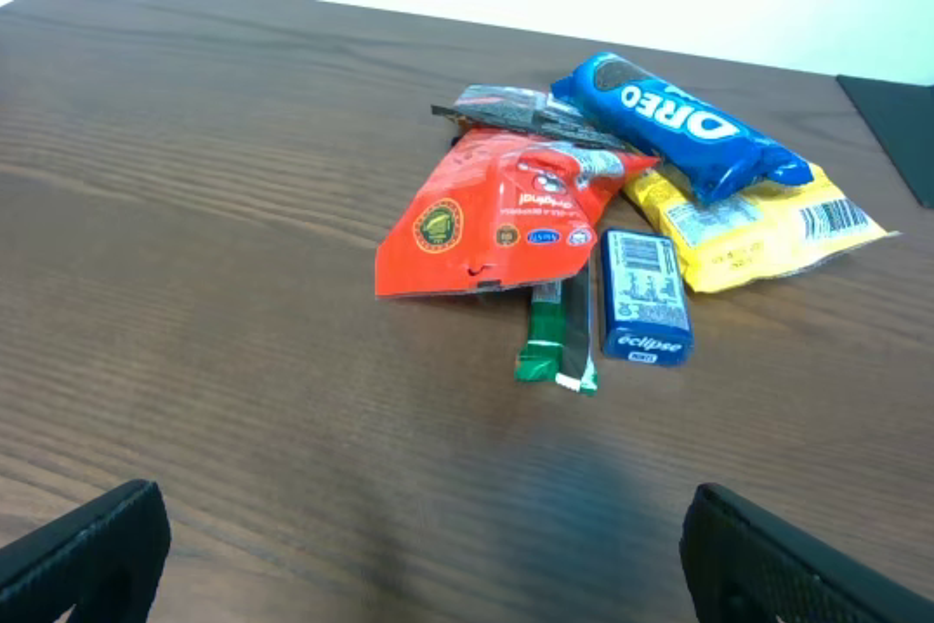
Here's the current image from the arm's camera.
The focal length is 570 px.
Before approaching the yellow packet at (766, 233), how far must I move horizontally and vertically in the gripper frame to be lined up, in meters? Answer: Right 0.183 m, down 0.020 m.
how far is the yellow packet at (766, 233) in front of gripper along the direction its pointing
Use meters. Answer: 0.216 m.
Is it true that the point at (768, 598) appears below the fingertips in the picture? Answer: Yes.
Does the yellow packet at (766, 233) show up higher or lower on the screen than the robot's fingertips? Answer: Higher.
